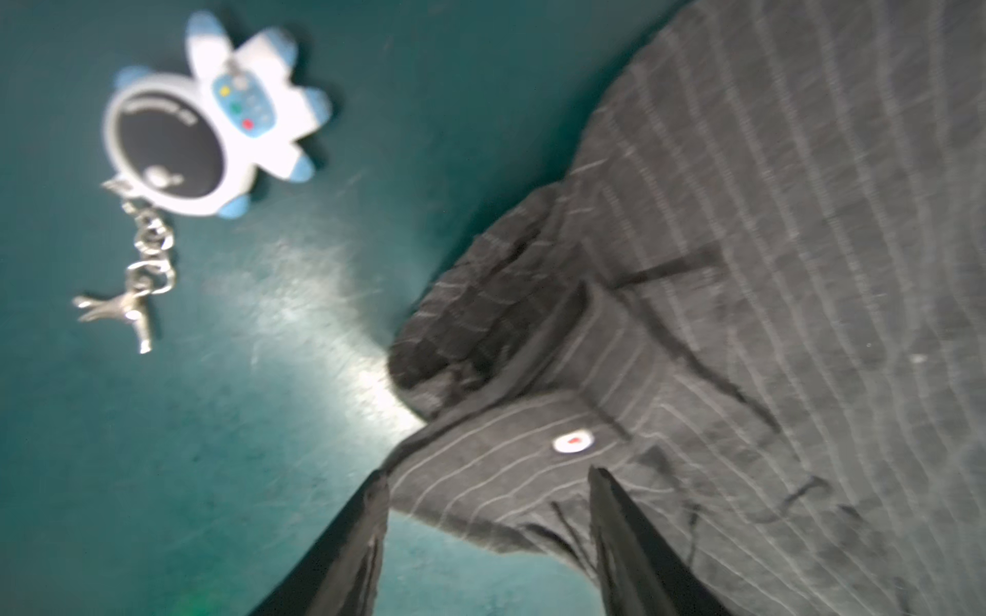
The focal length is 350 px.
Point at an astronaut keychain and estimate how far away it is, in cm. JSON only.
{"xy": [213, 138], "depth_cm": 8.0}
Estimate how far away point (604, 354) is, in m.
0.101
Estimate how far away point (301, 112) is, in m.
0.084
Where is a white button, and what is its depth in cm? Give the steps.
Position in the image: (574, 441)
Opposite edges: (553, 449), (593, 436)
Apparent size = sqrt((593 - 553)**2 + (449 - 436)**2) = 42 px
True size ~ 1.3 cm
Distance from the camera = focal length * true size / apparent size = 350 * 1.3 / 42 = 10.8 cm
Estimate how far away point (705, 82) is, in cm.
9.8
